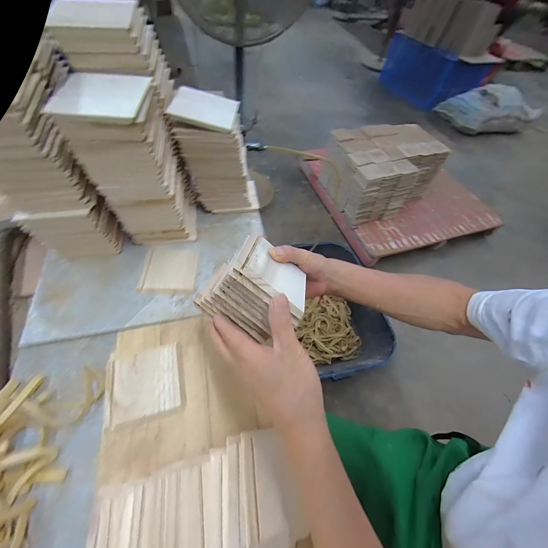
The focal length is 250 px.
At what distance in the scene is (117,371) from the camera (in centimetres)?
35.6

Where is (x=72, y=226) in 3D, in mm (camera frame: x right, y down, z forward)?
(-321, -76, 402)

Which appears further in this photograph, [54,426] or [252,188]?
[252,188]

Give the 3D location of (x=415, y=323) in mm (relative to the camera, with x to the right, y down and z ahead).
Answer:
(213, 74, 380)

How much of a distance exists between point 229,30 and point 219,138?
1171 mm

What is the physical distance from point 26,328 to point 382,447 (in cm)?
59.7

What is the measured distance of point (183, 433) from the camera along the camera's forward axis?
0.32 meters

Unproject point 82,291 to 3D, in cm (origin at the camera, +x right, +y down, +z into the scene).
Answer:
(-32.1, 3.0, 42.4)

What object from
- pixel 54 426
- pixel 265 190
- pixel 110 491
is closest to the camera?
pixel 110 491

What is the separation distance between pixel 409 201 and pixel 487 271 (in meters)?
0.82

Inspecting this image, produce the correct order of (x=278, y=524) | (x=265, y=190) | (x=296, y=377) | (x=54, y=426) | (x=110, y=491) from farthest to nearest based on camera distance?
1. (x=265, y=190)
2. (x=54, y=426)
3. (x=110, y=491)
4. (x=278, y=524)
5. (x=296, y=377)

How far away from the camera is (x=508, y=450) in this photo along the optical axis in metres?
0.26

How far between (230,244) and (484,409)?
1139 millimetres

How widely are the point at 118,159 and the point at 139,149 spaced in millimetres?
36

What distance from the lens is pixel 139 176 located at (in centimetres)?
36.3

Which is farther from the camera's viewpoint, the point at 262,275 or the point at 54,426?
the point at 54,426

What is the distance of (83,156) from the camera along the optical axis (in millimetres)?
329

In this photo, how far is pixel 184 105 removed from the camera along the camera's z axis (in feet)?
1.47

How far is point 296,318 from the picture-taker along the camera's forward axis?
27.8 cm

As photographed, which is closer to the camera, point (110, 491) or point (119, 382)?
point (110, 491)

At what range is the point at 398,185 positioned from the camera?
1272 millimetres

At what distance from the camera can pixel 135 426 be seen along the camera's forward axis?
325 mm

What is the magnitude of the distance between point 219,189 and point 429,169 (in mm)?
1402
